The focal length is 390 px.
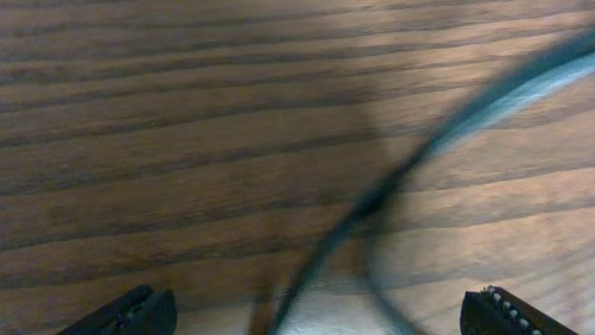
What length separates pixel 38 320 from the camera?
0.314 feet

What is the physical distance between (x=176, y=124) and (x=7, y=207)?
43 millimetres

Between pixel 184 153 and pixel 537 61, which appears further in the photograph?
pixel 537 61

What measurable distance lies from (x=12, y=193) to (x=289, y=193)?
6.8 cm

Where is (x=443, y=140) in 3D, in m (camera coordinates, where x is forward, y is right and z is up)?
(0.126, 0.049, 0.009)

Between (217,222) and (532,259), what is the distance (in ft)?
0.367

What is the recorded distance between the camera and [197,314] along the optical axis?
0.343ft

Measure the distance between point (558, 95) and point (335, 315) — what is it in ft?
0.378

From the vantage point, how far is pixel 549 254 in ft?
0.445

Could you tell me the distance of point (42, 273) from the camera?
3.79 inches

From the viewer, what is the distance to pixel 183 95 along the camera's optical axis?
10.6cm

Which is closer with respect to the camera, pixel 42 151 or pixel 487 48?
pixel 42 151

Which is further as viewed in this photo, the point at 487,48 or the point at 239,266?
the point at 487,48

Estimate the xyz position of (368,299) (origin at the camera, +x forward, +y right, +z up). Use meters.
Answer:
(0.117, 0.022, -0.041)

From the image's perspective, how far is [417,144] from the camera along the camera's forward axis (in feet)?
0.404

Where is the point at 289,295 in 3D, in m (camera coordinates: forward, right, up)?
(0.111, -0.002, -0.037)

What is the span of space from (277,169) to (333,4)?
0.053m

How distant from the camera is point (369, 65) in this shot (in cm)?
12.0

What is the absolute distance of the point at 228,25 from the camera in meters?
0.109

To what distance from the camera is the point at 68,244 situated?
9.8 centimetres

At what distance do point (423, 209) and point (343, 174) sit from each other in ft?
0.099
